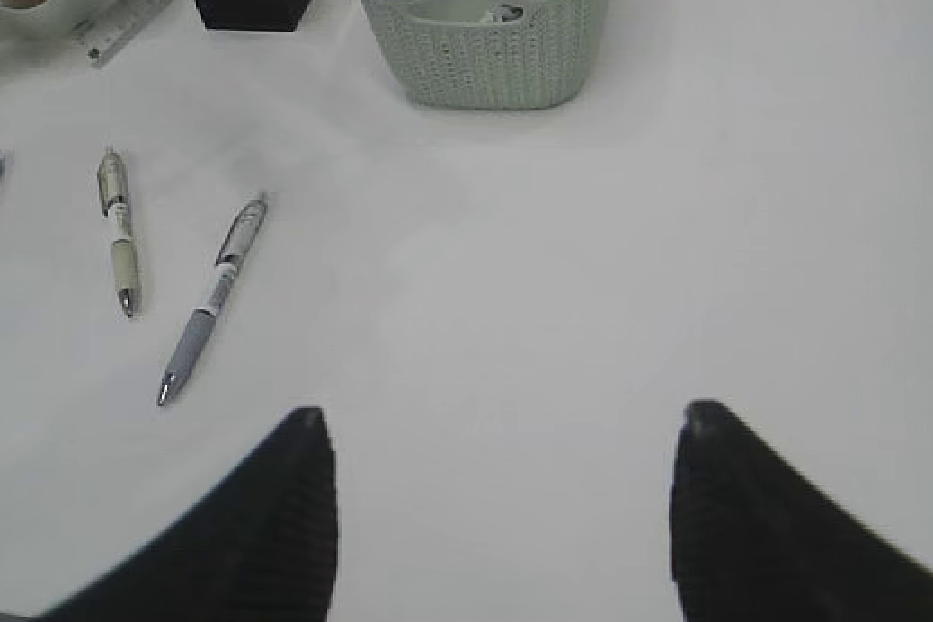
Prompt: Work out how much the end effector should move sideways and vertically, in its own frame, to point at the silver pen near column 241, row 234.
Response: left 14.2 cm, then down 13.3 cm

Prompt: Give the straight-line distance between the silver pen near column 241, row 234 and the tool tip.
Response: 42.0 cm

